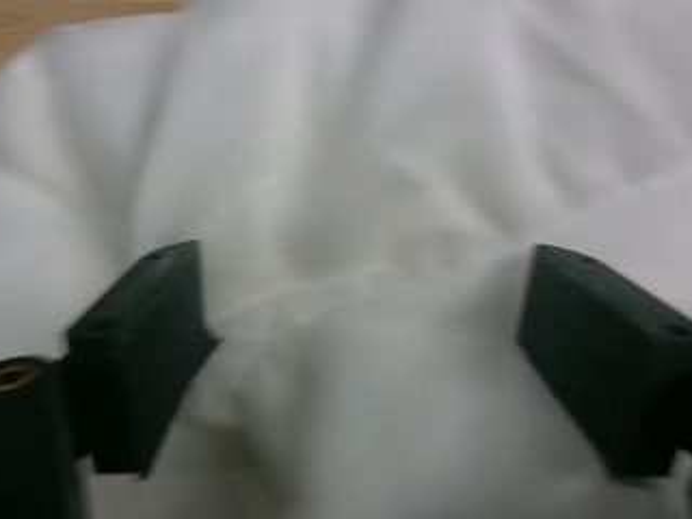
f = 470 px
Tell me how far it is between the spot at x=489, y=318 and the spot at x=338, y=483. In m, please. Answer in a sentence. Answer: I'd say 0.07 m.
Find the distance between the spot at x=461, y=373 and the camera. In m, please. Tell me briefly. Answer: 0.13 m.
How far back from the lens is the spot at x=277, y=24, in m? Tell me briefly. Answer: 0.17 m, roughly.
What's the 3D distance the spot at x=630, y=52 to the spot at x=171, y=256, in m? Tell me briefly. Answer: Best guess: 0.19 m.
